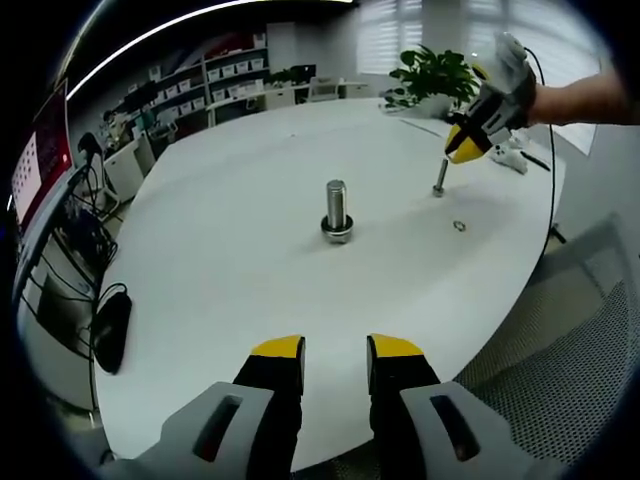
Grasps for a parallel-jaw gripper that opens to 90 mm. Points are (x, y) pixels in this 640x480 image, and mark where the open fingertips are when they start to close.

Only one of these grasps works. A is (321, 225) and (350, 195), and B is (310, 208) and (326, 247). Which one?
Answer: A

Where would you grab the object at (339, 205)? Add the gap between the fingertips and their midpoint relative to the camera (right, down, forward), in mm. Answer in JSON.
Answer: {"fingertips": [[317, 210], [355, 210]], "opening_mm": 40, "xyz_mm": [5, -35, 221]}

